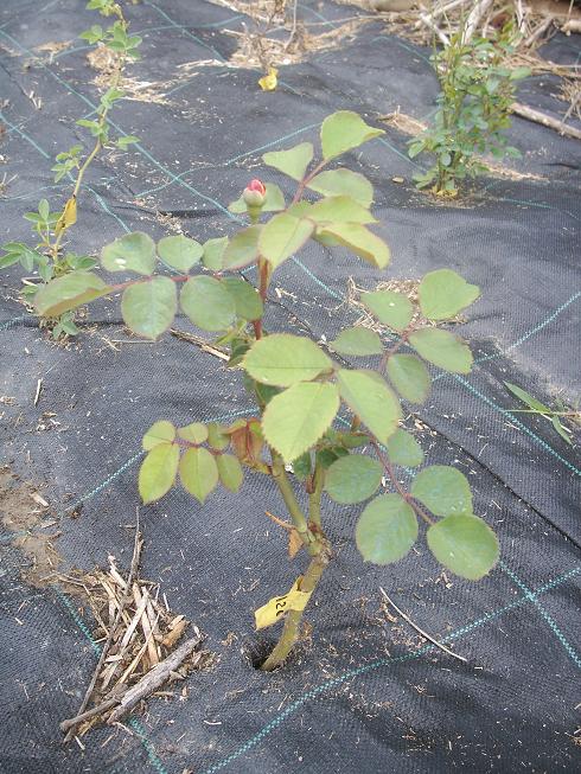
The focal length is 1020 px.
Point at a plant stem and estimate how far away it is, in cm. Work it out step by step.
Location: (297, 614)
Edge pixels: (269, 671), (325, 550)
Apparent span = √((325 − 269)² + (671 − 550)²) = 133 px
Actual span ≈ 10.4 cm
Distance from the camera = focal length × actual span / apparent span = 1020 × 10.4 / 133 = 79.8 cm
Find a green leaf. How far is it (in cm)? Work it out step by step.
Location: (285, 359)
Edge pixels: (244, 359), (331, 360)
Apparent span = √((331 − 244)² + (360 − 359)²) = 87 px
Actual span ≈ 5.1 cm
Distance from the camera = focal length × actual span / apparent span = 1020 × 5.1 / 87 = 59.8 cm
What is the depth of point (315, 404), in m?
0.579
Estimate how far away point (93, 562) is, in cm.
93.1
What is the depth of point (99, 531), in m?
0.958
